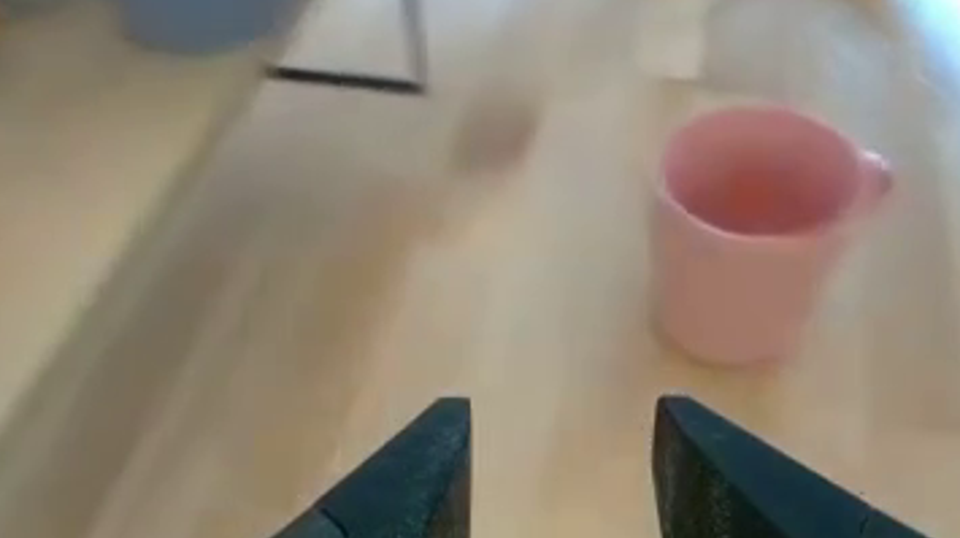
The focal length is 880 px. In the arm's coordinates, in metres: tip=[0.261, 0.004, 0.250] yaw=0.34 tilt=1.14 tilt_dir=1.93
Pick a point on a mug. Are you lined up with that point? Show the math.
Mug: at (769, 185)
Where the gripper would land if it went straight down: below the image
Gap right in the image ≈ 0.116 m
Gap up in the image ≈ 0.252 m
Image right, in the arm's axes = (cos(yaw), sin(yaw)) = (cos(0.34), sin(0.34)) = (0.943, 0.333)
Image up, in the arm's axes = (-sin(yaw), cos(yaw)) = (-0.333, 0.943)
Move = gap right * image right + gap up * image up = 0.116 * (0.943, 0.333) + 0.252 * (-0.333, 0.943) = (0.025, 0.276) m
Goal = tip + move = (0.261, 0.004) + (0.025, 0.276) = (0.286, 0.280) m
Length of the move = sqrt(0.025^2 + 0.276^2) = 0.277 m
Lined up (within 0.02 m)? 0.277 >= 0.02, so no
